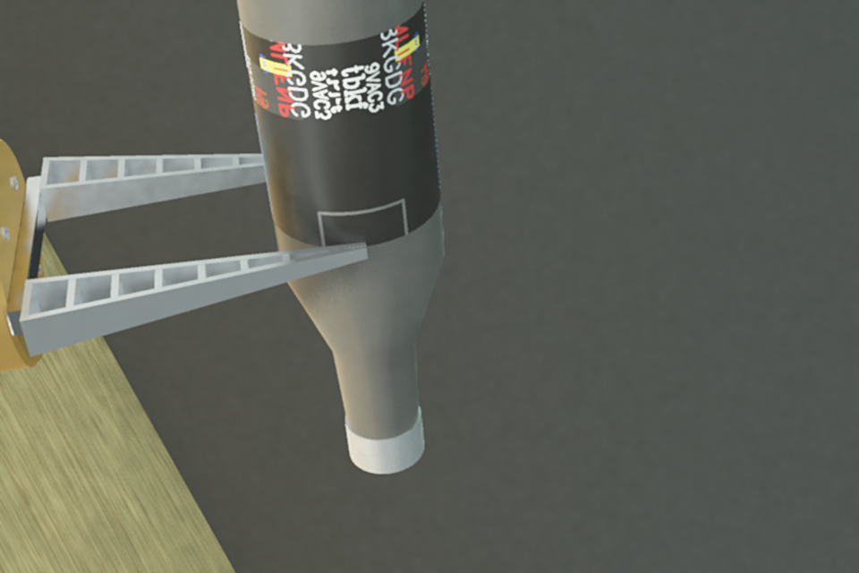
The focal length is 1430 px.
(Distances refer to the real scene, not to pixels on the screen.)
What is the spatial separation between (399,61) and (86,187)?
0.139 meters

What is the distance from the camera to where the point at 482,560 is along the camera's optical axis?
1.538m

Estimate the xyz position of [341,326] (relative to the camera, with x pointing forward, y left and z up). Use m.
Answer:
(0.510, 0.031, -0.014)

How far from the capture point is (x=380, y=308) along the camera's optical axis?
0.500m

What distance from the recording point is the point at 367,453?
0.557 metres

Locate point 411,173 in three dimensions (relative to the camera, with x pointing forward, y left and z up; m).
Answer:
(0.477, 0.006, 0.038)

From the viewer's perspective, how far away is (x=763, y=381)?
156.5cm

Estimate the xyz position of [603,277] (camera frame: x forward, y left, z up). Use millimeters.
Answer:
(1598, -194, 10)

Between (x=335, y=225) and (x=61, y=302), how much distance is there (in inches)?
3.71

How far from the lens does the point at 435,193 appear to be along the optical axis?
0.495 meters

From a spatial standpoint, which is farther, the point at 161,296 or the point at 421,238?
the point at 421,238

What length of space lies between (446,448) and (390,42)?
3.762 feet

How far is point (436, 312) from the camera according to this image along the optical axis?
159.8 centimetres

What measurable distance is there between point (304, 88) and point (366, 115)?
2.1 cm

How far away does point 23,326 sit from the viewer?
1.483 ft

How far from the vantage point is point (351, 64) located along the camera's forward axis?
444 mm

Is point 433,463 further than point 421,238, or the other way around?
point 433,463

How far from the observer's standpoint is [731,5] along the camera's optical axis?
1659 mm

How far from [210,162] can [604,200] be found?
3.668 ft

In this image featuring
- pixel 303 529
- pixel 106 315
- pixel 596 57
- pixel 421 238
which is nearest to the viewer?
pixel 106 315

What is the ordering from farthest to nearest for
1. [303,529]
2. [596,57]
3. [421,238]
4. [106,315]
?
[596,57]
[303,529]
[421,238]
[106,315]

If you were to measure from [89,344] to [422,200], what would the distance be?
1.072 m
